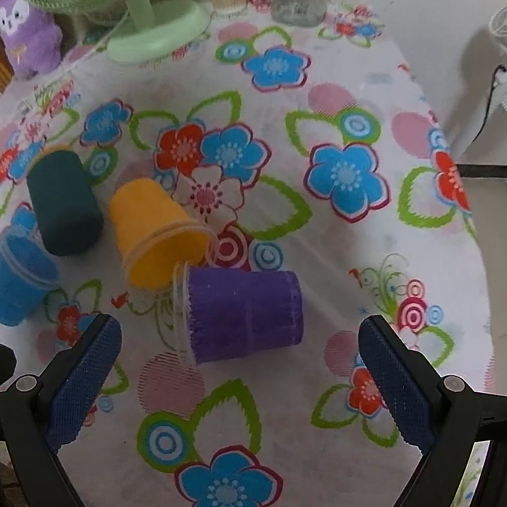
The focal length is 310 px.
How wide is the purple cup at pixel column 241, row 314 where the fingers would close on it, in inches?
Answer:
3.1 inches
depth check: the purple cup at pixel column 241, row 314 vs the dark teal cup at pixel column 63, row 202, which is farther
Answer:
The dark teal cup
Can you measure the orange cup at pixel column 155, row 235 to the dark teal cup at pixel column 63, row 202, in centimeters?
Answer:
12.4 centimeters
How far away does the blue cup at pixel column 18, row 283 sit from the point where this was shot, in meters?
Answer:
0.220 meters
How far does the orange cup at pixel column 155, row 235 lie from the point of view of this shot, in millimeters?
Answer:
197 millimeters
